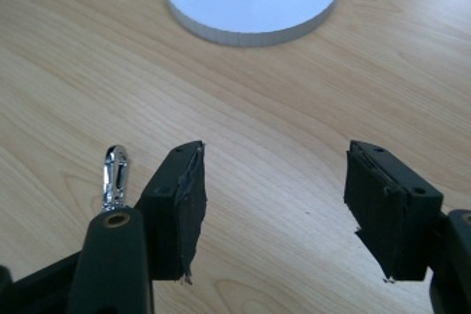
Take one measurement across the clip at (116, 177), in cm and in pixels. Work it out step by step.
True size ≈ 1.4 cm
Edges: (103, 177), (125, 178)
Size in the image = √((125 - 103)² + (178 - 177)²) = 22 px
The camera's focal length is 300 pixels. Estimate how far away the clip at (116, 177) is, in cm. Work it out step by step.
Depth = focal length · true size / size in the image = 300 · 1.4 / 22 = 19.1 cm
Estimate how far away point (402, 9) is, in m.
0.282
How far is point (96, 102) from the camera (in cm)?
23.8
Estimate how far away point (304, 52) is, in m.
0.259
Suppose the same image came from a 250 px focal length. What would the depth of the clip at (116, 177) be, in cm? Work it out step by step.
Depth = focal length · true size / size in the image = 250 · 1.4 / 22 = 15.9 cm
